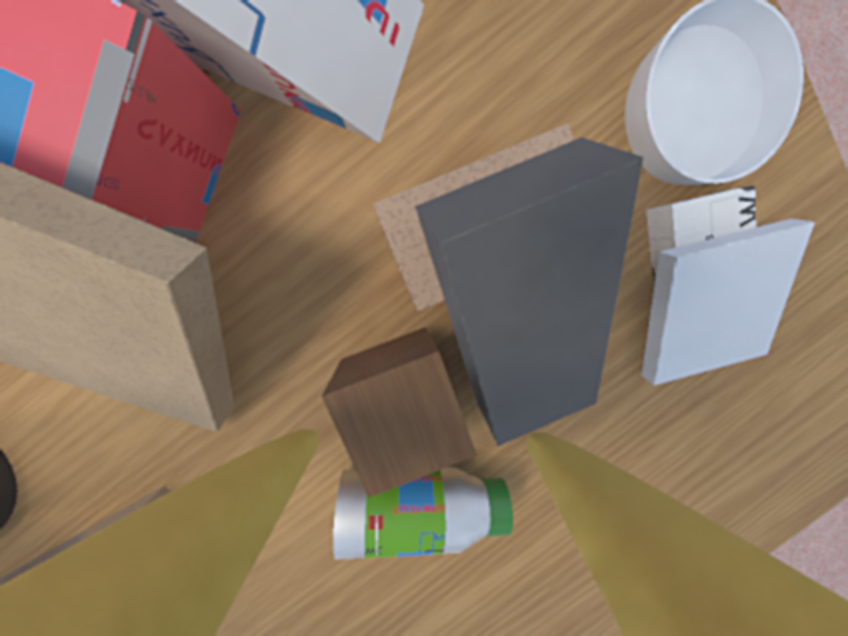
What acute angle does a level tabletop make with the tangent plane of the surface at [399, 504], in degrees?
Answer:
47
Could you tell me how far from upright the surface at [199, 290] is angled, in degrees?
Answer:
0
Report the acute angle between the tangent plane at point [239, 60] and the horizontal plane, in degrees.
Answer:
90
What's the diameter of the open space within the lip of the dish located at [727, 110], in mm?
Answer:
83
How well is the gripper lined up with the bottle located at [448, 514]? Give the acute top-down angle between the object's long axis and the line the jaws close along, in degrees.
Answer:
2
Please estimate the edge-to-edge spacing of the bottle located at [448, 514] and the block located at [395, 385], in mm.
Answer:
12
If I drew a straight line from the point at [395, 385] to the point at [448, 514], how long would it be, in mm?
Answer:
83
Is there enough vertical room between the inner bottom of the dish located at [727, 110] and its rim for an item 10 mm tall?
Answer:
Yep.
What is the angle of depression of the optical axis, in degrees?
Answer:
78
